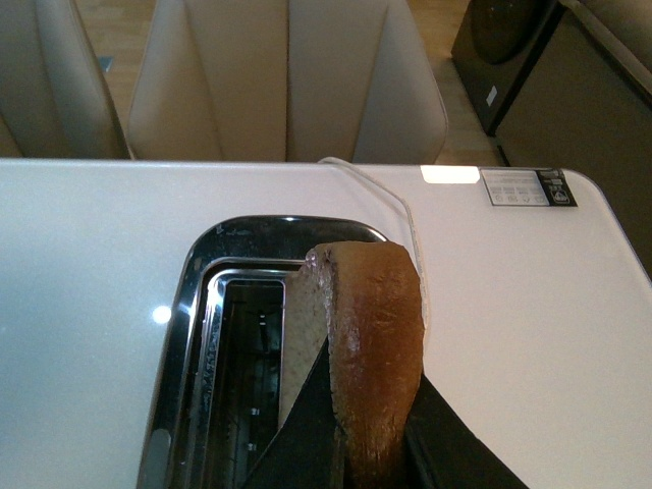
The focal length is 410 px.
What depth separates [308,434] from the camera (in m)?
0.065

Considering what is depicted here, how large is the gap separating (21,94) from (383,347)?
83.5 cm

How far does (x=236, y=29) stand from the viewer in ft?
2.014

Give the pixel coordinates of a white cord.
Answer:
(405, 205)

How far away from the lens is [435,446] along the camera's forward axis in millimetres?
63

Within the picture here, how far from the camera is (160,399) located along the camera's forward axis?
0.222 meters

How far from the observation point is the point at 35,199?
517 mm

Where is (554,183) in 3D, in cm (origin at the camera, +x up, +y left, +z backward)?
(9.9, -34.9, -61.4)

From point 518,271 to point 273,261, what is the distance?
0.382 meters

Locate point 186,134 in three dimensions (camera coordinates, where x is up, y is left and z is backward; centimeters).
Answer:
(17.7, 21.6, -62.9)

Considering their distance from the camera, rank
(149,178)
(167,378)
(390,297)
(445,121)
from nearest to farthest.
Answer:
(390,297)
(167,378)
(149,178)
(445,121)

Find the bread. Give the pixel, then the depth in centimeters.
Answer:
(372, 347), 7.1 centimeters

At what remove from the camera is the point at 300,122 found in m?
0.735

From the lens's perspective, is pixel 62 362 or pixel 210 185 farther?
pixel 210 185

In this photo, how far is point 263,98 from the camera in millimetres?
690

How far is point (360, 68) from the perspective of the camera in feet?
2.181

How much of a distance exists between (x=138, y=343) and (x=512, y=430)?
0.405 metres

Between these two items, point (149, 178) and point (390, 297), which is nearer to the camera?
point (390, 297)
